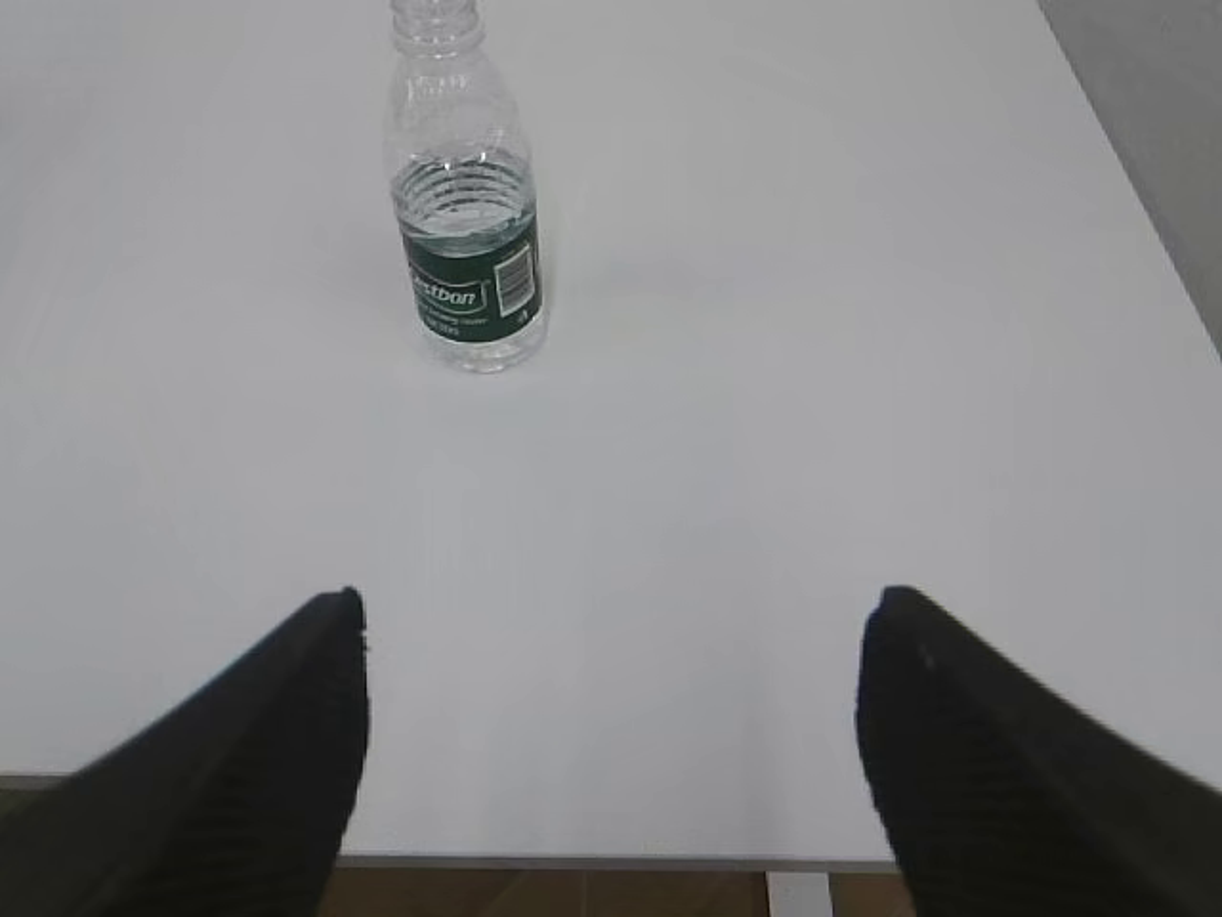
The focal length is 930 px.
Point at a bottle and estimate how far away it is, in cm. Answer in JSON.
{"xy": [466, 190], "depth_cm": 36.6}
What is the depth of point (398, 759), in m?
0.332
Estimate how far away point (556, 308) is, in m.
0.470
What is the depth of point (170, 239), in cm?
49.8
